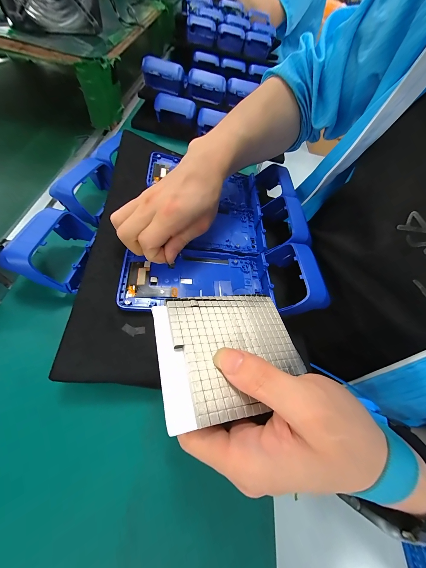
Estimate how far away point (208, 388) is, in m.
0.158
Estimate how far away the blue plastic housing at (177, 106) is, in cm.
43.3
